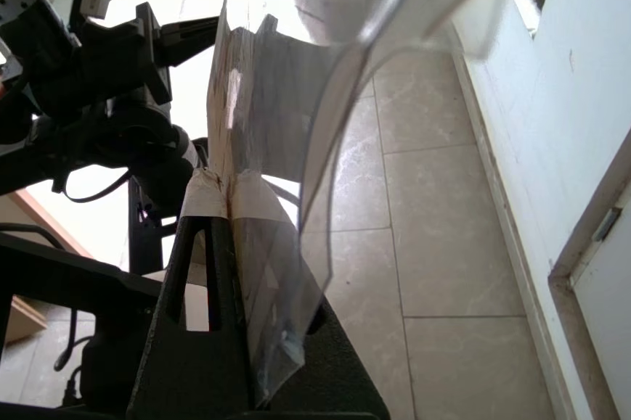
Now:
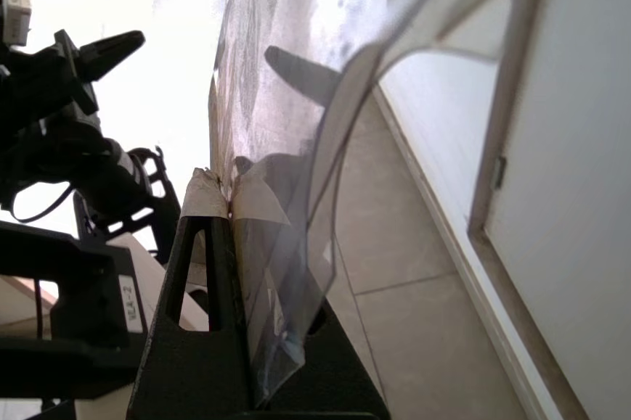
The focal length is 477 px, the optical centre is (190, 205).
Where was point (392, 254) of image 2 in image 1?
[454, 282]
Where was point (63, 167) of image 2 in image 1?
[124, 154]
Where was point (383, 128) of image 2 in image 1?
[470, 143]
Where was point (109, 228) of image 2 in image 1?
[161, 221]
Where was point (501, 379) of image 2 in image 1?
out of view
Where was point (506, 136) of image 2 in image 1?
[628, 185]
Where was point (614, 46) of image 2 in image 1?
out of view
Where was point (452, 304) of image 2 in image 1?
[512, 349]
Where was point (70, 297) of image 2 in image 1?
[108, 335]
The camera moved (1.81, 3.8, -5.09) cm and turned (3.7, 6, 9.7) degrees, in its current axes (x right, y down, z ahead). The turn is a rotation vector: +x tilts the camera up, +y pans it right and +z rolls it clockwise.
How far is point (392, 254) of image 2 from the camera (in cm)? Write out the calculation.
Same point in image 1: (454, 282)
Lens distortion: small
Without the rotation = (454, 282) rotated by (-3.7, -6, -9.7) degrees = (405, 269)
Shift in y = 269 - 254 = 15 px
Pixels from centre = 269 - 205 = 64 px
Depth = (focal length * move down - pixels from centre * move ahead) / shift = (477 * 3.8 - 64 * (-5.09)) / 15 = (1812.6 - (-325.76)) / 15 = 2138.36 / 15 = 142.6 cm
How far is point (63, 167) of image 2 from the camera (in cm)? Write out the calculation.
Same point in image 1: (124, 154)
Lens distortion: small
Without the rotation = (124, 154) rotated by (-3.7, -6, -9.7) degrees = (68, 200)
Shift in y = 200 - 167 = 33 px
Pixels from centre = 200 - 205 = -5 px
Depth = (focal length * move down - pixels from centre * move ahead) / shift = (477 * 3.8 - (-5) * (-5.09)) / 33 = (1812.6 - 25.45) / 33 = 1787.15 / 33 = 54.2 cm
